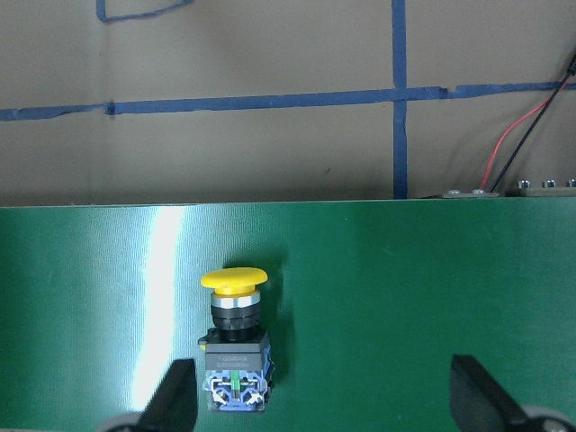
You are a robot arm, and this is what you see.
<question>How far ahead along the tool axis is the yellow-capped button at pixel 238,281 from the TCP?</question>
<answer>About 76 mm.</answer>
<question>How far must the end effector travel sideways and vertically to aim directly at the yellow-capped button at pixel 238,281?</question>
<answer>Left: 41 mm, up: 13 mm.</answer>
